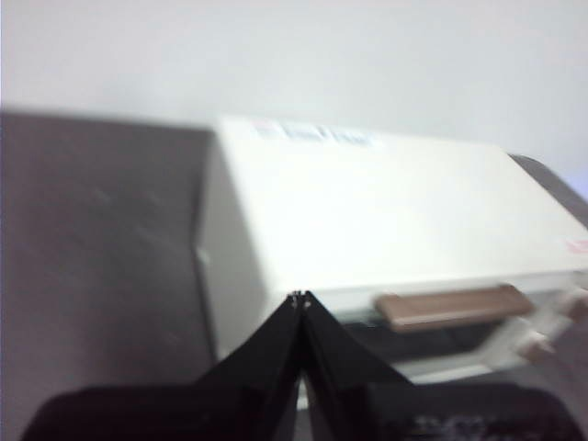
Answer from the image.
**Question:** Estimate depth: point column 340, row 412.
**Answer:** 2.8 in.

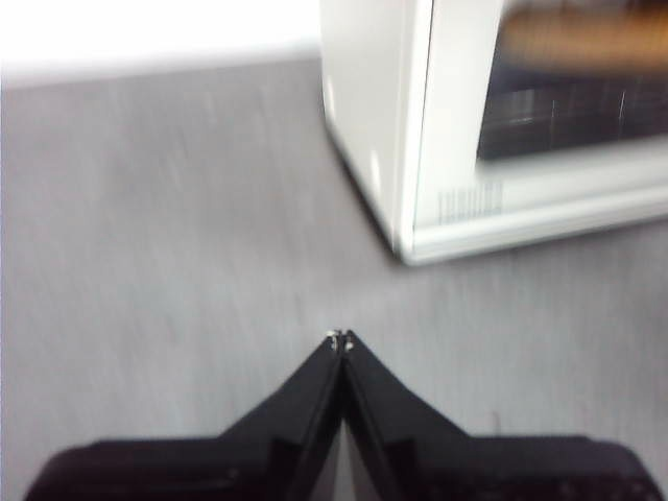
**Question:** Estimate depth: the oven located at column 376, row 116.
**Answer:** 10.8 in.

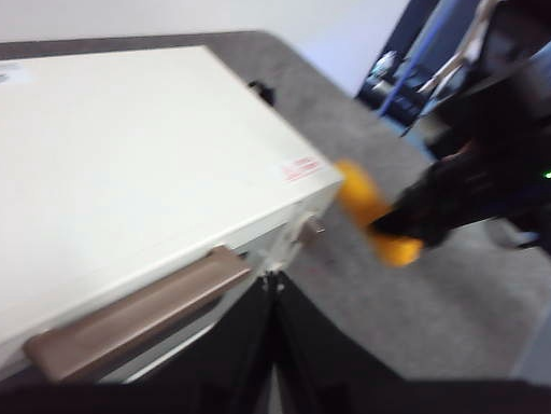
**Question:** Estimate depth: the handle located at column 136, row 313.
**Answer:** 10.5 in.

